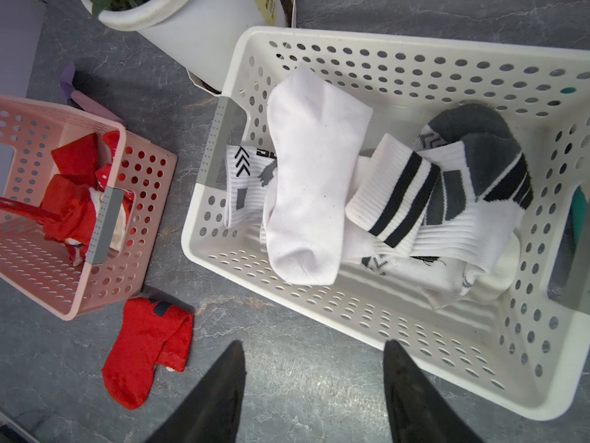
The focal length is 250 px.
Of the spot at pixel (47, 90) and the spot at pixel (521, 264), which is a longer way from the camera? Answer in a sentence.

Of the pair the spot at pixel (47, 90) and the spot at pixel (521, 264), the one farther out is the spot at pixel (47, 90).

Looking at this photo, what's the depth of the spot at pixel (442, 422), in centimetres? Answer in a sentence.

The z-distance from the camera to the spot at pixel (442, 422) is 6.0 cm.

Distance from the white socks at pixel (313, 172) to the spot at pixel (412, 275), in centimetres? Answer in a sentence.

The spot at pixel (412, 275) and the white socks at pixel (313, 172) sit about 11.9 cm from each other.

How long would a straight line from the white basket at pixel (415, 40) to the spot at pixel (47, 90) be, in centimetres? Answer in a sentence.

The white basket at pixel (415, 40) and the spot at pixel (47, 90) are 62.4 cm apart.

